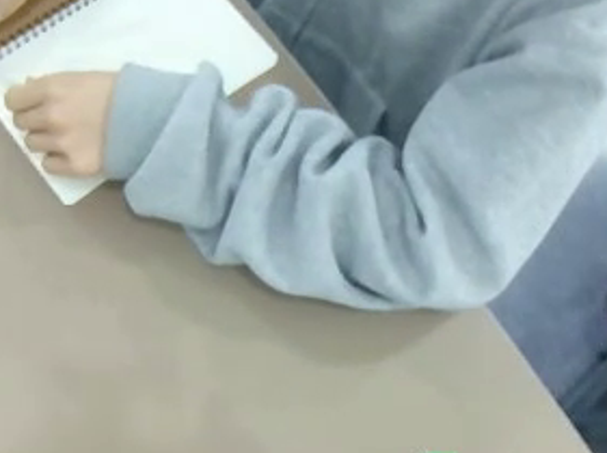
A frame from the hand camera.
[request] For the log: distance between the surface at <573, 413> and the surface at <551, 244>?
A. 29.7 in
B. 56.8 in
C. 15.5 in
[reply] C
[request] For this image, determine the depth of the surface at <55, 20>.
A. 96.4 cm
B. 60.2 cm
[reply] B
